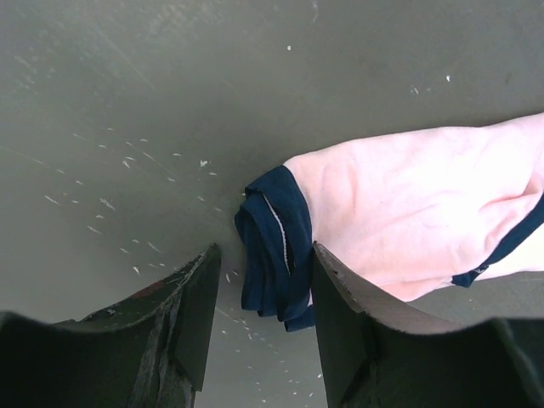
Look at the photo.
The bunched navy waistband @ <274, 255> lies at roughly 5.1 inches from the camera.
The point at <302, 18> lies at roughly 4.8 inches from the camera.
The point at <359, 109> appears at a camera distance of 5.5 inches.
